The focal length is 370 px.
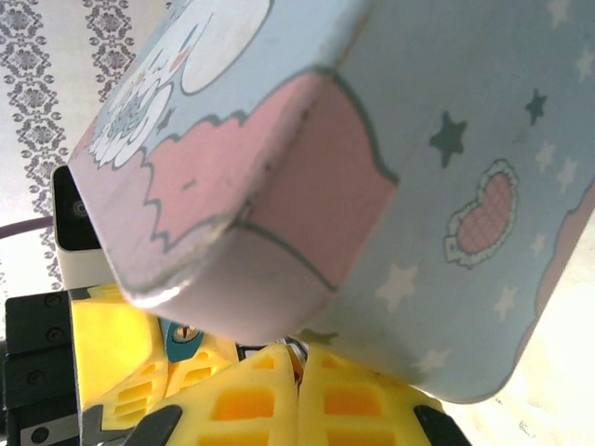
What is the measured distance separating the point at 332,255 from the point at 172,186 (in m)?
0.02

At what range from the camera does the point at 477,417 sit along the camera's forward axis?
0.18 m

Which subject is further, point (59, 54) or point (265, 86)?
point (59, 54)

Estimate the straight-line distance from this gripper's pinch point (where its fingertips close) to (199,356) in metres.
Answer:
0.04

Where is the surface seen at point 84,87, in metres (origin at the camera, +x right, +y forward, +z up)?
(-0.369, 0.625, 0.240)

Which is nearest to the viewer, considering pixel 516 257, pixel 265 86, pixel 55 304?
pixel 265 86

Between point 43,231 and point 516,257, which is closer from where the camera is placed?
point 516,257

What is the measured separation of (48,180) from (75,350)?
0.65 m

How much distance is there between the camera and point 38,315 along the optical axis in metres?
0.15

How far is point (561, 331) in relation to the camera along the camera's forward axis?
0.13 meters

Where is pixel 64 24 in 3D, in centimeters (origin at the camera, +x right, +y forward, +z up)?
(-38.7, 60.1, 33.6)

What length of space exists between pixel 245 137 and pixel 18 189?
74.8cm

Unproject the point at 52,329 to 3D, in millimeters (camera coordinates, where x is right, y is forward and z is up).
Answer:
(-106, 156, -44)

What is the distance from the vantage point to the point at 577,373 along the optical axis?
0.13m

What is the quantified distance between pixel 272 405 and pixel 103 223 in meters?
0.05

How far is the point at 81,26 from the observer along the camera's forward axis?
0.61m

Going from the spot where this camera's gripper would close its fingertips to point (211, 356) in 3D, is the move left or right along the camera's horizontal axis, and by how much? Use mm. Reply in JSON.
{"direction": "left", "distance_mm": 29}

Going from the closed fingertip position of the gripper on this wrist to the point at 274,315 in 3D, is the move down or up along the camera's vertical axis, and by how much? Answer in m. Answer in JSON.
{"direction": "up", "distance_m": 0.023}

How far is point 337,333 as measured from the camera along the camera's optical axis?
0.06 m

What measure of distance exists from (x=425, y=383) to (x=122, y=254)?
5.9cm

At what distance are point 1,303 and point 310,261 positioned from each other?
80.4 centimetres

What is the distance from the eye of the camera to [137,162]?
0.07m

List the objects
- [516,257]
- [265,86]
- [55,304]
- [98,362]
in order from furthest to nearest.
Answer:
1. [55,304]
2. [98,362]
3. [516,257]
4. [265,86]

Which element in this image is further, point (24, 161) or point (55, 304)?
point (24, 161)

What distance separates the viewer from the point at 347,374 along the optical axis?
0.07 m

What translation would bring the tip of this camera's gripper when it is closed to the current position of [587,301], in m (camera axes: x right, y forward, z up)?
(0.098, 0.029, 0.010)

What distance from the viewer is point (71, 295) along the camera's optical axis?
0.13m
